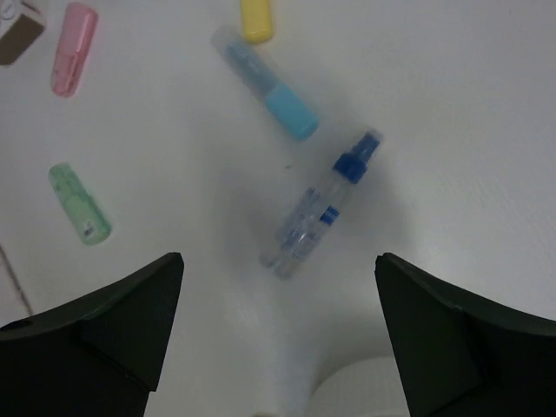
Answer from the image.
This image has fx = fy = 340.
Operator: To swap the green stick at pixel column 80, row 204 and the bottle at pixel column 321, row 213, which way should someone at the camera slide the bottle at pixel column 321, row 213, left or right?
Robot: left
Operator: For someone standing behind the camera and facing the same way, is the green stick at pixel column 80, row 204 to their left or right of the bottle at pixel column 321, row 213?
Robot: left
